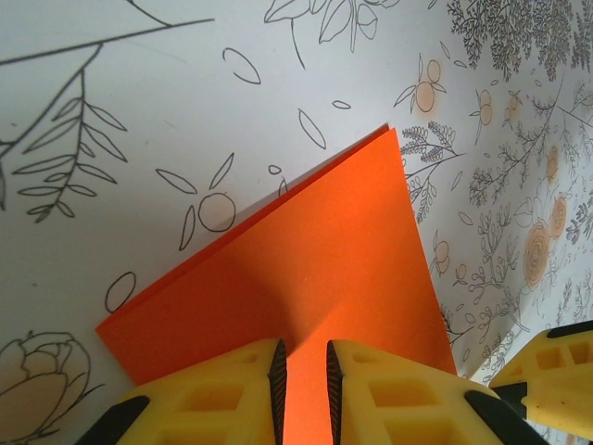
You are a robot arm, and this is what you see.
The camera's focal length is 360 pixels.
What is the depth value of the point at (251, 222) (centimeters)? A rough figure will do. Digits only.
9

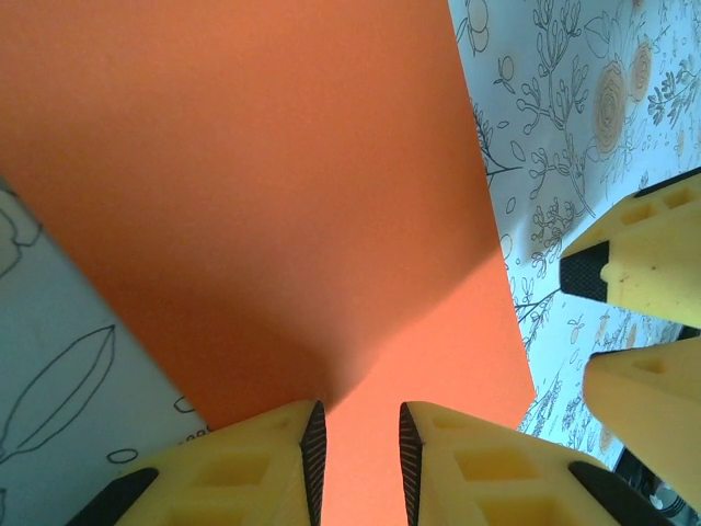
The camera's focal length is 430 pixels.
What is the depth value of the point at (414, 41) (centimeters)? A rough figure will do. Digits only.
10

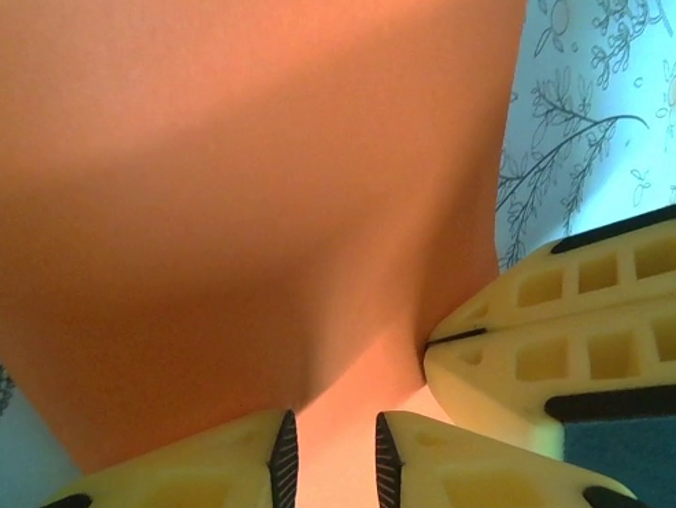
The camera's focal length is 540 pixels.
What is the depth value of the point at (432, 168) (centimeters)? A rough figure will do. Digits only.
11

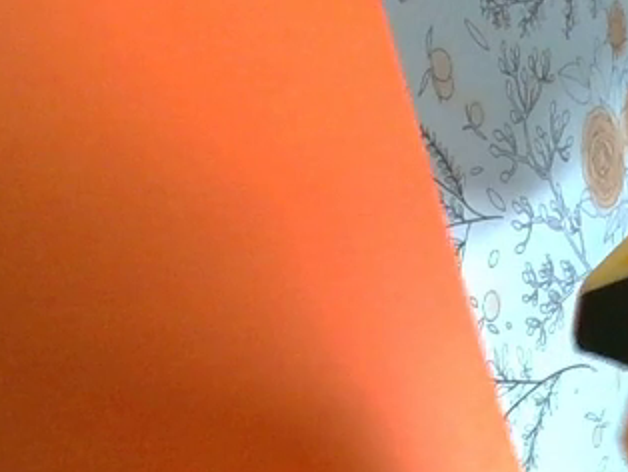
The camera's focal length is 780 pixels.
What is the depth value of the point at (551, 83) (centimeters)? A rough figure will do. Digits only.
25

